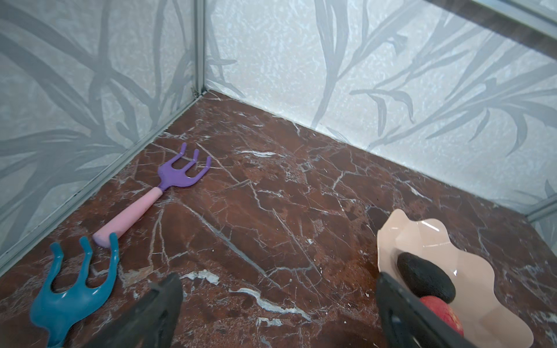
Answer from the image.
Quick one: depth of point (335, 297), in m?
0.32 metres

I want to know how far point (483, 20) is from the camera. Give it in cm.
42 centimetres

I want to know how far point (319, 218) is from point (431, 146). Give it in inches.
19 inches

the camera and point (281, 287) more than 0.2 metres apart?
yes

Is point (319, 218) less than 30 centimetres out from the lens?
no

